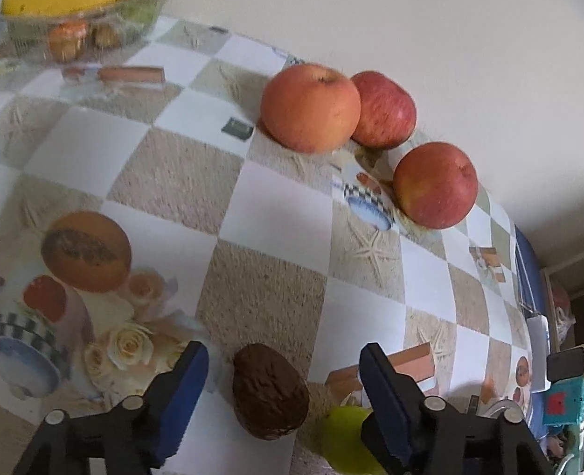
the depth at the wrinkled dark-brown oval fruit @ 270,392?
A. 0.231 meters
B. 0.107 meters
B
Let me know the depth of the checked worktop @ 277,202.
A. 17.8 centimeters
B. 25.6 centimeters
A
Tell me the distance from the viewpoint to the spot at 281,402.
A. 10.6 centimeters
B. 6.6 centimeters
A
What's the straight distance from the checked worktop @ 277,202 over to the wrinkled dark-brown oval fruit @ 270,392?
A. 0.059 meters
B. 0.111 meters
B
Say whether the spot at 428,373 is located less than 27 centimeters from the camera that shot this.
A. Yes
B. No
A
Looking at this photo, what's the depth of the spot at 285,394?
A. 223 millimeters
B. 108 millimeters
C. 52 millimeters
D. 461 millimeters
B
